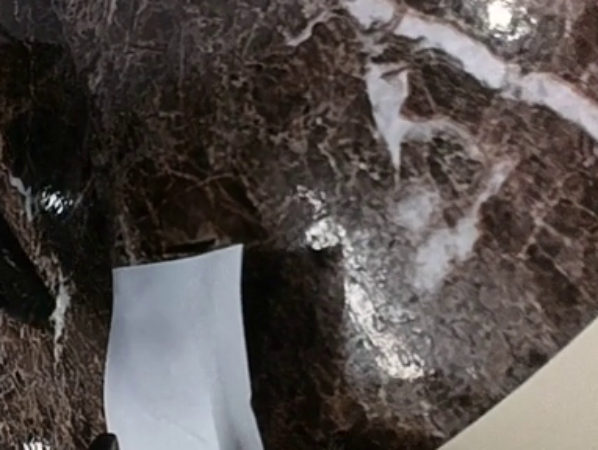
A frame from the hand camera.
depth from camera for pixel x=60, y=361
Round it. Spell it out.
Sixteen centimetres
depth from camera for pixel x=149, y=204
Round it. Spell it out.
Fourteen centimetres
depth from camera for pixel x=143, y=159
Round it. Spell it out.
Fourteen centimetres
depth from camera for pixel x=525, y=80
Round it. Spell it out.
Eight centimetres
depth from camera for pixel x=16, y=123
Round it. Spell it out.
Eighteen centimetres
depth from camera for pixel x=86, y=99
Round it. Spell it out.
Sixteen centimetres
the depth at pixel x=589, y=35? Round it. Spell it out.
Eight centimetres
